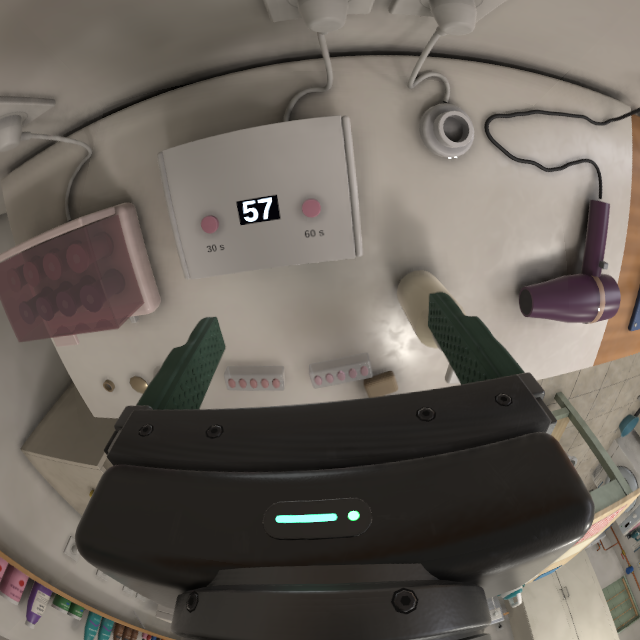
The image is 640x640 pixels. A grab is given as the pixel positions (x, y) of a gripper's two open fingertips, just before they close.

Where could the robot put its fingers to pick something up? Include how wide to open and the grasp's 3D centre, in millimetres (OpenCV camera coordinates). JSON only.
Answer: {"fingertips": [[258, 393], [267, 357]], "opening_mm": 72, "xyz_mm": [-87, 86, 473]}

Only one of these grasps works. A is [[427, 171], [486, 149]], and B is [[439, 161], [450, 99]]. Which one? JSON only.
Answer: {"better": "B", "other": "slips"}

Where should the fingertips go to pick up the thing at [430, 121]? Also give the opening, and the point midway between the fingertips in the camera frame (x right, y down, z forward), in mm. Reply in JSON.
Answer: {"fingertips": [[434, 96], [455, 166]], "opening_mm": 90, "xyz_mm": [149, -223, 309]}

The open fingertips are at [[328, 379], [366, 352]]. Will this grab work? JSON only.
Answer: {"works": false, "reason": "blocked"}

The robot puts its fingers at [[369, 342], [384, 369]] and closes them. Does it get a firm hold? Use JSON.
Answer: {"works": false, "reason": "misses"}

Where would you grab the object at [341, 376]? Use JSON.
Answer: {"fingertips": [[337, 351], [355, 383]]}

